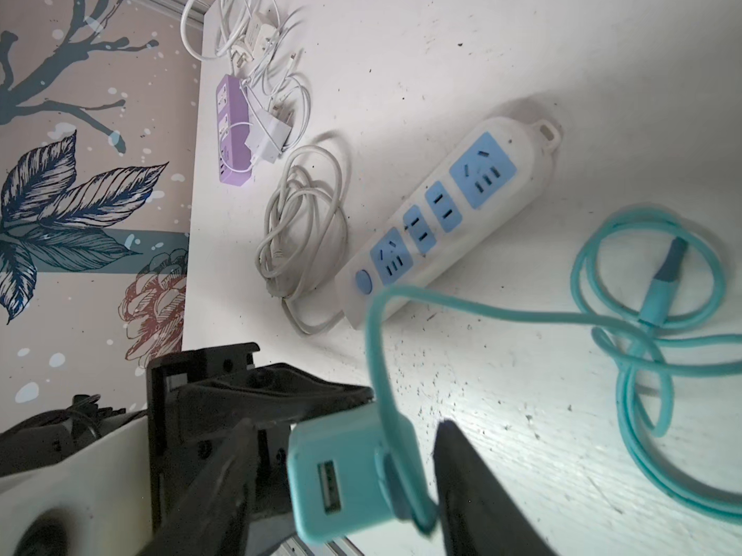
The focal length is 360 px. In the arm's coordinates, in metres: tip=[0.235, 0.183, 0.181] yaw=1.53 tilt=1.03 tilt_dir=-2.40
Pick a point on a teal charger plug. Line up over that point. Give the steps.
Teal charger plug: at (346, 488)
Spot straight below the gripper: (567, 365)
Gap right in the image ≈ -0.008 m
Gap up in the image ≈ -0.016 m
Image right, in the arm's axes = (cos(yaw), sin(yaw)) = (cos(1.53), sin(1.53)) = (0.041, 0.999)
Image up, in the arm's axes = (-sin(yaw), cos(yaw)) = (-0.999, 0.041)
Move = gap right · image right + gap up · image up = -0.008 · (0.041, 0.999) + (-0.016) · (-0.999, 0.041) = (0.016, -0.009) m
Target = tip + move = (0.235, 0.183) + (0.016, -0.009) = (0.251, 0.174) m
Length of the move = √(0.016² + (-0.009)²) = 0.018 m
Already lined up (within 0.02 m)? 0.018 < 0.02, so yes
